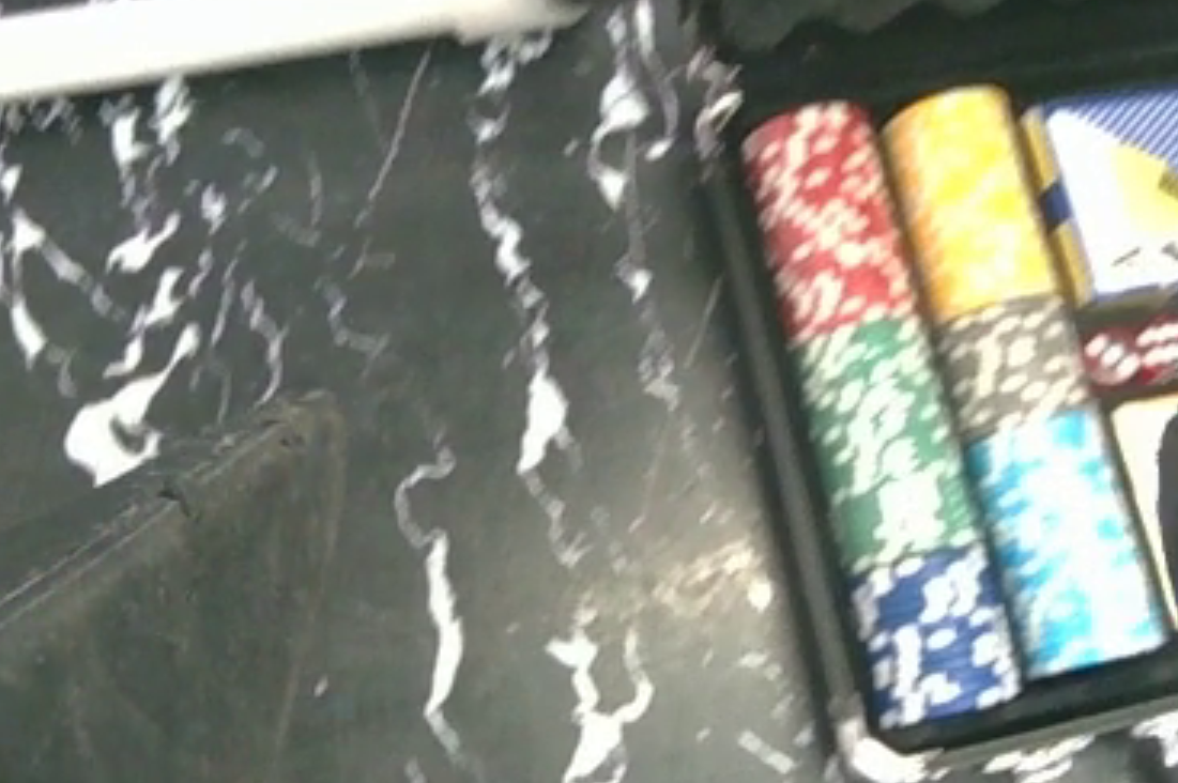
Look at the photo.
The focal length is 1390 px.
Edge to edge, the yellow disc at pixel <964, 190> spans 3.7 centimeters.
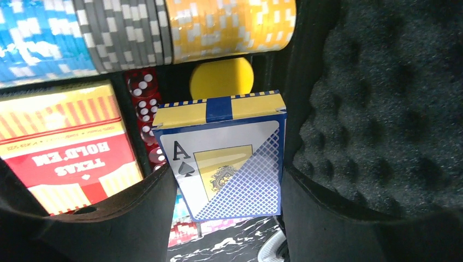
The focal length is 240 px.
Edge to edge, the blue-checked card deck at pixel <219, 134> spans 5.9 centimeters.
